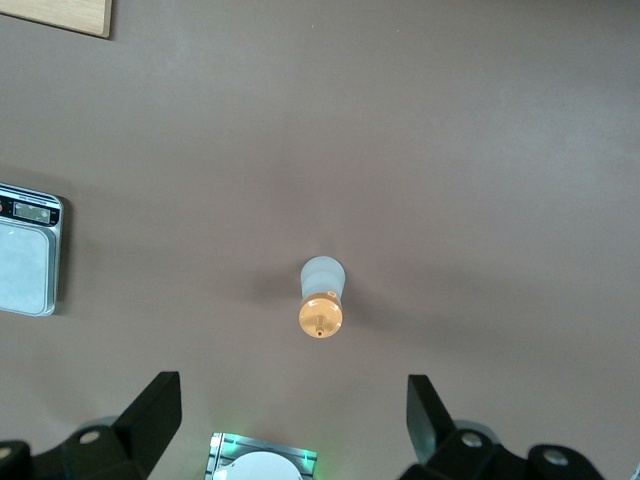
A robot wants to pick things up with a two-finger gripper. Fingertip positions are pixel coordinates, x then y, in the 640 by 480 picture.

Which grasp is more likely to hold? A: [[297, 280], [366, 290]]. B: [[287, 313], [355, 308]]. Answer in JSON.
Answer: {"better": "B", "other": "slips"}

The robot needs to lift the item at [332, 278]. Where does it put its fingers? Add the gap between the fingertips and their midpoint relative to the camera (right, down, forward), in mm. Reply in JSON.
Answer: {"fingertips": [[292, 307], [349, 309]], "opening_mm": 72, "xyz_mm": [-2, 84, 488]}

